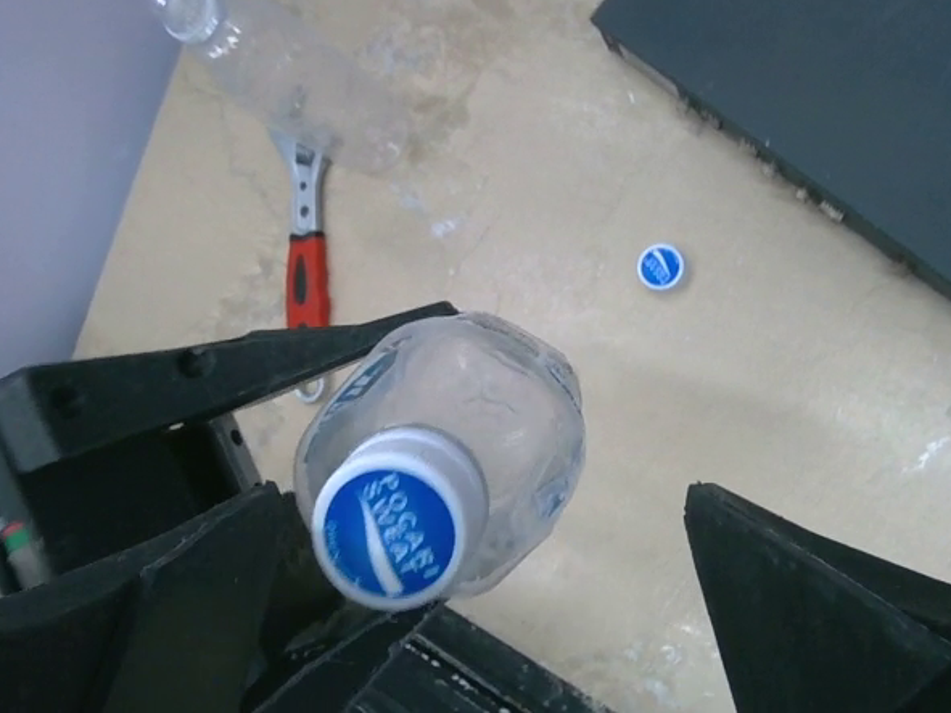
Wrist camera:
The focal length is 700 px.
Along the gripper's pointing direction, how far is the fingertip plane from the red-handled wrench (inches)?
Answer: 13.9 inches.
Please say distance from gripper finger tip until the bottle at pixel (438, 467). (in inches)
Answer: 1.0 inches.
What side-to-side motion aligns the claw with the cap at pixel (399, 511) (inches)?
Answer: Left by 0.6 inches.
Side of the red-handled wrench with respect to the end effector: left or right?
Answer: Left.
